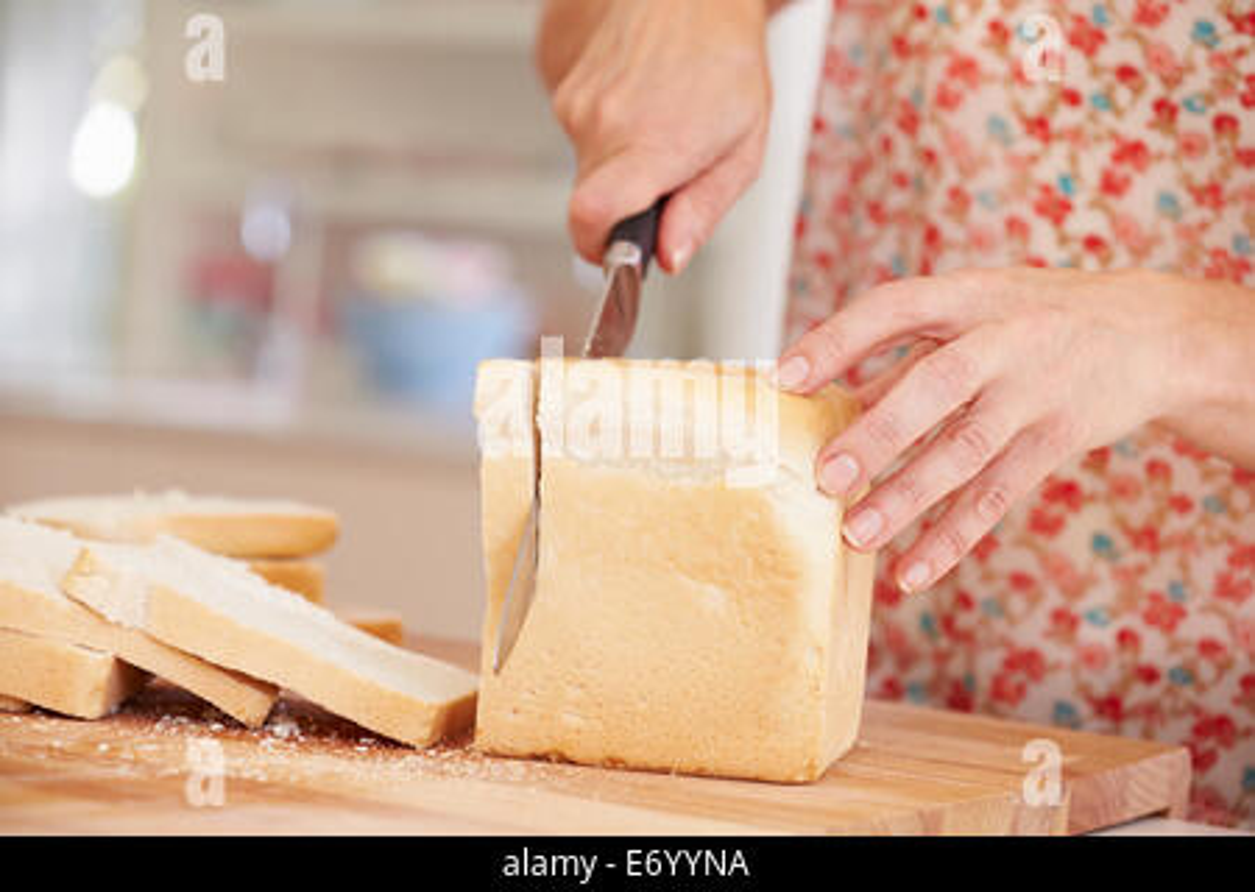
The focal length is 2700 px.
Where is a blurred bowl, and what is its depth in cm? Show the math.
Position in the image: (433, 344)
Endpoints: (355, 347), (531, 333)
Size in pixels = √((531 - 355)² + (347 - 333)²) = 177 px
Physical size ≈ 15.2 cm
Distance = focal length · physical size / size in pixels = 2700 · 15.2 / 177 = 231.9 cm
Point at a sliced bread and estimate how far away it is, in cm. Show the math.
Position in the image: (274, 636)
Endpoints: (79, 558), (472, 717)
Size in pixels = √((472 - 79)² + (717 - 558)²) = 424 px
Physical size ≈ 14.3 cm
Distance = focal length · physical size / size in pixels = 2700 · 14.3 / 424 = 91.1 cm
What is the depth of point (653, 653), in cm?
87.9
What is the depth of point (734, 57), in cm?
109.6
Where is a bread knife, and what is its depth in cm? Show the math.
Position in the image: (601, 347)
Endpoints: (495, 670), (656, 202)
Size in pixels = √((656 - 495)² + (670 - 202)²) = 495 px
Physical size ≈ 18.3 cm
Distance = focal length · physical size / size in pixels = 2700 · 18.3 / 495 = 99.8 cm
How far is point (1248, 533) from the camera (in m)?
1.07
